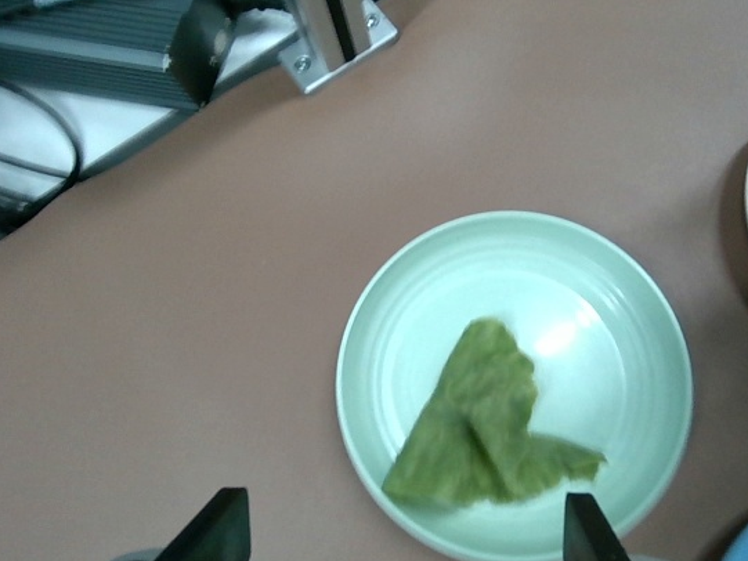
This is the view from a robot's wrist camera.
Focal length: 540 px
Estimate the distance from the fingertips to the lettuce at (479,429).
Approx. 5.4 inches.

